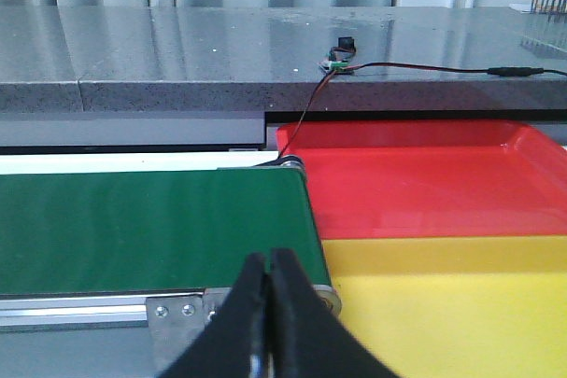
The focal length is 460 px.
Measured from the fingertips, the yellow tray located at x=464, y=315 is 28 cm away.
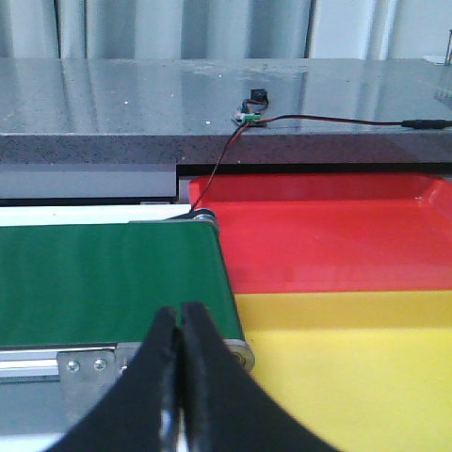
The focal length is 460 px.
Measured from the fingertips, the yellow tray located at x=377, y=369 is 28 cm away.
